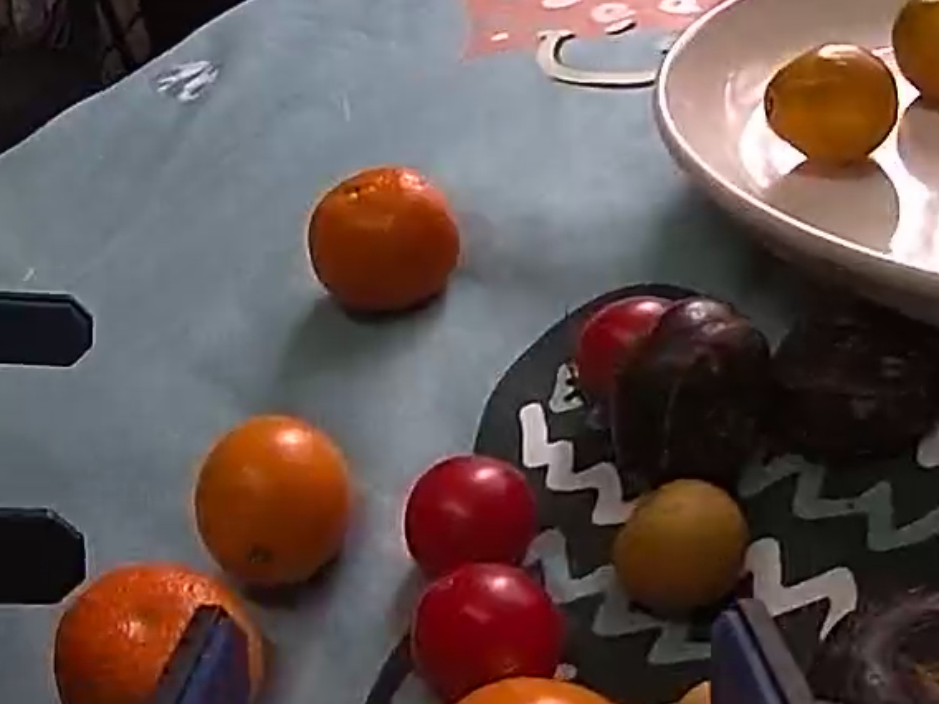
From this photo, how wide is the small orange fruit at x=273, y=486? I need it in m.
0.036

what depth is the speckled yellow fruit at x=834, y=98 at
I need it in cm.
28.0

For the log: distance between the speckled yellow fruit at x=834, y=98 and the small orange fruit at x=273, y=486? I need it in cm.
19.2

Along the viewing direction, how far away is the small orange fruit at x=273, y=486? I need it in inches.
8.7

